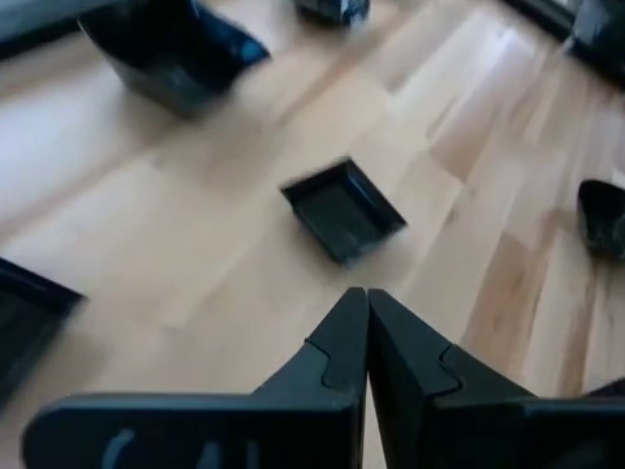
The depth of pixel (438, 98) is 388 mm.
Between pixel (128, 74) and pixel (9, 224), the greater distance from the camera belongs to pixel (128, 74).
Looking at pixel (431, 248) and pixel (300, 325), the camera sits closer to pixel (300, 325).
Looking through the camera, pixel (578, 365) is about 274 mm away.
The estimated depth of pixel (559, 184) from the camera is 379 mm.
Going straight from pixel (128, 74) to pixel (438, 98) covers 264 mm.
